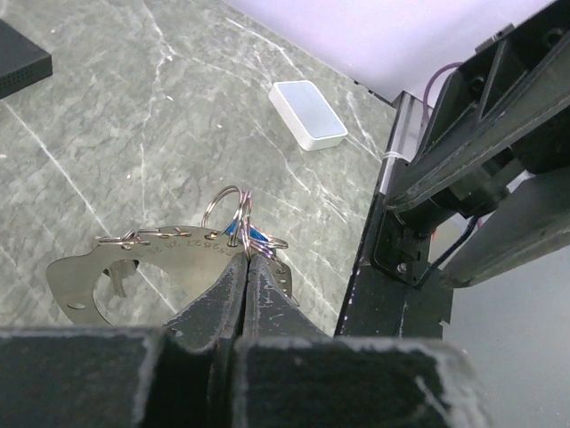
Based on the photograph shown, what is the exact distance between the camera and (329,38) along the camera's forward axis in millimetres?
663

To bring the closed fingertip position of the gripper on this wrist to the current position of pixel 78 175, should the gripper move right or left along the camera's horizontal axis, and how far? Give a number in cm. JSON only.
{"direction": "left", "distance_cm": 18.1}

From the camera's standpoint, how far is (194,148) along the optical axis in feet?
1.40

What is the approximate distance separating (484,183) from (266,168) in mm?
230

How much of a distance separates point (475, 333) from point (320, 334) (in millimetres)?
444

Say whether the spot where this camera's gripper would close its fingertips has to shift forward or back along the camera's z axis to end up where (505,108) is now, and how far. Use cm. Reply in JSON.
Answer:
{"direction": "back", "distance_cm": 2.8}

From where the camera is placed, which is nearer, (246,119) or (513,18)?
(246,119)

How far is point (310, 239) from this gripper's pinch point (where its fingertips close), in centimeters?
28.0

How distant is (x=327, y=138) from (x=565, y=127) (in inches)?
13.97

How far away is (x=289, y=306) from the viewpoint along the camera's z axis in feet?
0.30

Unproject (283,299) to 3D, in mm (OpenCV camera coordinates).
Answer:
(0, 22, 97)

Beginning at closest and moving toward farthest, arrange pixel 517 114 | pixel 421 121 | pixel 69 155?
pixel 517 114 < pixel 69 155 < pixel 421 121

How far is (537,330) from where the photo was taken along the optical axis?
1.633 feet

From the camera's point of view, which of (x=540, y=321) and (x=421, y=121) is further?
(x=421, y=121)

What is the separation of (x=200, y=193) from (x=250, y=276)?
29.7 centimetres

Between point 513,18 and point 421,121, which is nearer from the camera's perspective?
point 513,18

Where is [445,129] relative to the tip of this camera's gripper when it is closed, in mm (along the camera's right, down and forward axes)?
(76, -51, 4)

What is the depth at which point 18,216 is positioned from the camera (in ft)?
1.01

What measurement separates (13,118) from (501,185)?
47.4cm

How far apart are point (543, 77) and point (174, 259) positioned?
5.64 inches

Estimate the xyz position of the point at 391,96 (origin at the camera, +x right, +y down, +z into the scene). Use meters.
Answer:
(0.192, -0.212, 0.706)

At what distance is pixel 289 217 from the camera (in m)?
0.43

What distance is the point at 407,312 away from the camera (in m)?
0.42

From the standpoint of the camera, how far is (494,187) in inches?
14.93

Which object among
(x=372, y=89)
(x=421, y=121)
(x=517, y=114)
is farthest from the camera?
(x=372, y=89)

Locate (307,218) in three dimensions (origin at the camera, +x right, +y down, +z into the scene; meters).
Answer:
(0.025, 0.006, 0.440)

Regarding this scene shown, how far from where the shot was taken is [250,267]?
127 mm
